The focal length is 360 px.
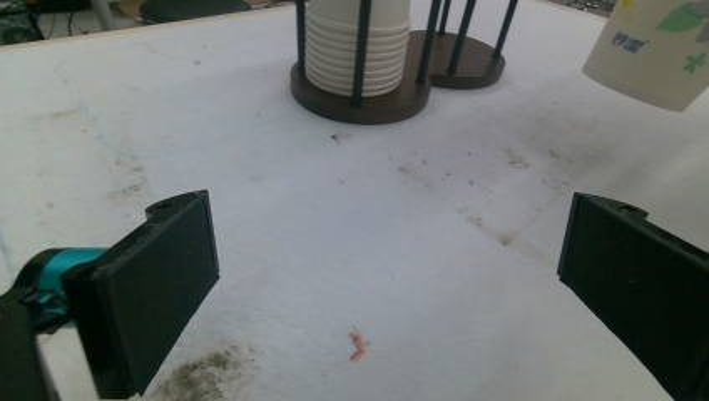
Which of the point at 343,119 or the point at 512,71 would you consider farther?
the point at 512,71

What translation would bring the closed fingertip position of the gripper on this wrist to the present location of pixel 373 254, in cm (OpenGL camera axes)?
(-0.1, -1.7, -5.2)

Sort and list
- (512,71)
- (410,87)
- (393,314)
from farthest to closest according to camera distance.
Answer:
(512,71)
(410,87)
(393,314)

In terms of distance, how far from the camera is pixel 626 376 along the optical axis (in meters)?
0.133

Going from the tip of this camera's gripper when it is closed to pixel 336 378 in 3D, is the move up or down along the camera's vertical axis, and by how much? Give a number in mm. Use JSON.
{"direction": "down", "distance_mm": 54}

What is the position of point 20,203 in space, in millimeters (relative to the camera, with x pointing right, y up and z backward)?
(-158, -1, -171)

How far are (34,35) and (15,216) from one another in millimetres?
1430

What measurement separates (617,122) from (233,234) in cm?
29.6

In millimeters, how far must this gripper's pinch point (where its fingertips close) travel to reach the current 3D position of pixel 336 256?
55

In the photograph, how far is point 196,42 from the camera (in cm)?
33.0

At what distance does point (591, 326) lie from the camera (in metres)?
0.147

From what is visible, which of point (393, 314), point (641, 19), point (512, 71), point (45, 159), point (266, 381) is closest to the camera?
point (266, 381)

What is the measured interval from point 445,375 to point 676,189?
203mm

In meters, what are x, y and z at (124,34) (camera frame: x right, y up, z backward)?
(-0.212, 0.153, -0.332)

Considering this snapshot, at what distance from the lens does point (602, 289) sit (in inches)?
3.26

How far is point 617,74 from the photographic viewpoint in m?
0.182

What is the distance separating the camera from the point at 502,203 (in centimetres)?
19.9

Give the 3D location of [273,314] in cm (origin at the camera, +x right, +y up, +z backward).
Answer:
(-3.1, -4.4, -14.0)

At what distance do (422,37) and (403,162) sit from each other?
7.46 inches

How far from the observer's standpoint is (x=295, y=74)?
27.0 cm

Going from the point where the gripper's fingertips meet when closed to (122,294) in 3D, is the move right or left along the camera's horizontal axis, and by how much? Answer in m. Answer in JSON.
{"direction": "left", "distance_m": 0.047}

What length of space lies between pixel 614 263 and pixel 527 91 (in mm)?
271

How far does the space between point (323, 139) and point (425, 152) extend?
6.5cm

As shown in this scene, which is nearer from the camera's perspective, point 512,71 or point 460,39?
point 460,39

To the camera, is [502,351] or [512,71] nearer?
[502,351]

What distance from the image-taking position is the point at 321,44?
0.772 feet

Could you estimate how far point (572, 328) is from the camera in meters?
0.146
